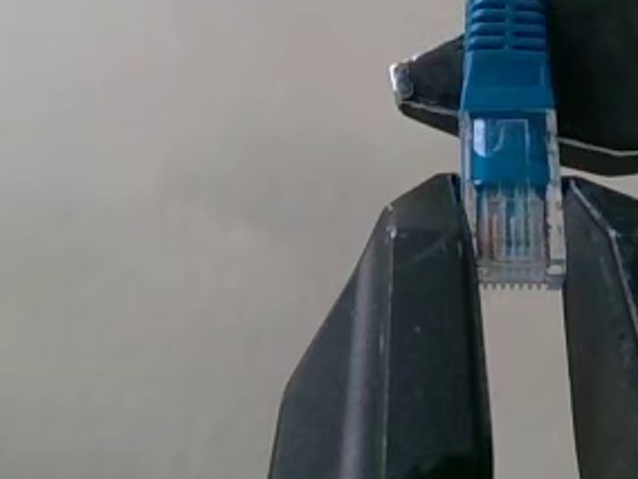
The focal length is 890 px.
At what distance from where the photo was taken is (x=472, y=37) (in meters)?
0.109

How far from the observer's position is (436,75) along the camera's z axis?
4.45 inches

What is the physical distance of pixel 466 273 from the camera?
7.4 centimetres

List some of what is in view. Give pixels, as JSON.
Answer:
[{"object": "blue cable", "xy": [508, 100]}]

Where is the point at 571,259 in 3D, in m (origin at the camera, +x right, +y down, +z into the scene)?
(0.026, 0.002, 0.088)

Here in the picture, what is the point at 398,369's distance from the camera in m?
0.065

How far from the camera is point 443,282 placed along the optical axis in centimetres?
7.2

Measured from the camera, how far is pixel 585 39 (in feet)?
0.370

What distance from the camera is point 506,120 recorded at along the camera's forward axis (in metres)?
0.099

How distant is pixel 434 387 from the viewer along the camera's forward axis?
0.210 feet
